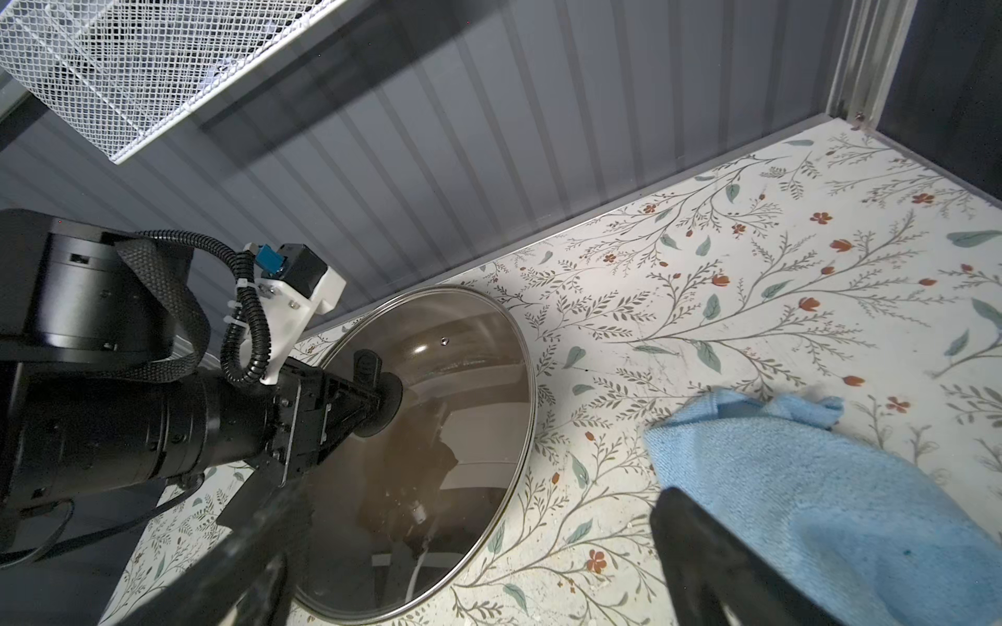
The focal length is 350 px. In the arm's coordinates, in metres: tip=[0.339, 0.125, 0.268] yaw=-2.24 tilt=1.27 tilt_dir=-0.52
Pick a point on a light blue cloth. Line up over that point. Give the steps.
Light blue cloth: pixel (833, 507)
Going straight down, the gripper lands at: (635, 617)
Offset right in the image ≈ 0.130 m
Offset up in the image ≈ 0.037 m
Image right, in the arm's axes = (cos(yaw), sin(yaw)) = (cos(-2.24), sin(-2.24)) = (-0.620, -0.784)
Image up, in the arm's axes = (-sin(yaw), cos(yaw)) = (0.784, -0.620)
Move = offset right × image right + offset up × image up = 0.130 × (-0.620, -0.784) + 0.037 × (0.784, -0.620) = (-0.052, -0.125) m
New position = tip + move = (0.339, 0.125) + (-0.052, -0.125) = (0.287, 0.000) m
Distance to move = √((-0.052)² + (-0.125)²) = 0.135 m
Lined up already (within 0.02 m)? 0.135 ≥ 0.02, so no
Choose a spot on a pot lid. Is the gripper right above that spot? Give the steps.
Pot lid: pixel (391, 485)
Going straight down, the gripper lands at: (635, 617)
Offset right in the image ≈ -0.235 m
Offset up in the image ≈ 0.114 m
Image right, in the arm's axes = (cos(yaw), sin(yaw)) = (cos(-2.24), sin(-2.24)) = (-0.620, -0.784)
Image up, in the arm's axes = (-sin(yaw), cos(yaw)) = (0.784, -0.620)
Move = offset right × image right + offset up × image up = -0.235 × (-0.620, -0.784) + 0.114 × (0.784, -0.620) = (0.235, 0.114) m
New position = tip + move = (0.339, 0.125) + (0.235, 0.114) = (0.574, 0.239) m
Distance to move = √(0.235² + 0.114²) = 0.261 m
Lined up (within 0.02 m)? 0.261 ≥ 0.02, so no
